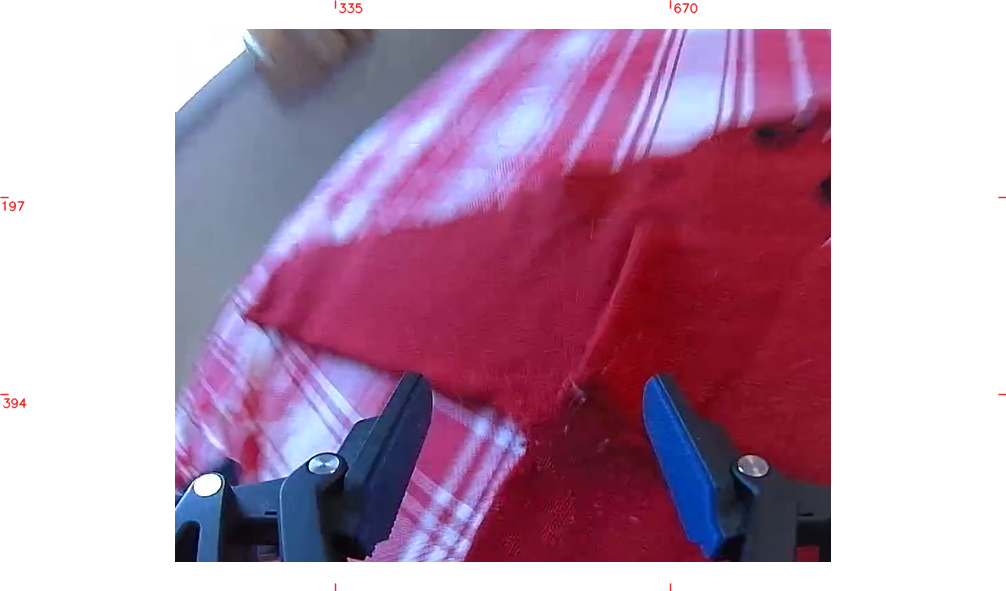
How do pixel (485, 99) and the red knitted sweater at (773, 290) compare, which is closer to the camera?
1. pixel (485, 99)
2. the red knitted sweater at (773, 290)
2. the red knitted sweater at (773, 290)
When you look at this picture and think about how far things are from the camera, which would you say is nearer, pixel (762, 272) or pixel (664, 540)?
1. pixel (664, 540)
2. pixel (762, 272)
1. pixel (664, 540)
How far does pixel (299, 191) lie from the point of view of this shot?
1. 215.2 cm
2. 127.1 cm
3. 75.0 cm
2. 127.1 cm
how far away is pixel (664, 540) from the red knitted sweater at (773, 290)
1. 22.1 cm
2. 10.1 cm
2. 10.1 cm
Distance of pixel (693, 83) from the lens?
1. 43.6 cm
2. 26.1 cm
2. 26.1 cm
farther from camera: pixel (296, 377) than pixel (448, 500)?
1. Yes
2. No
1. Yes
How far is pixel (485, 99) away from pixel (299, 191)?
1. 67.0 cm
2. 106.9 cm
2. 106.9 cm
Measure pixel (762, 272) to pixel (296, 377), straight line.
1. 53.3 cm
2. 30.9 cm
2. 30.9 cm
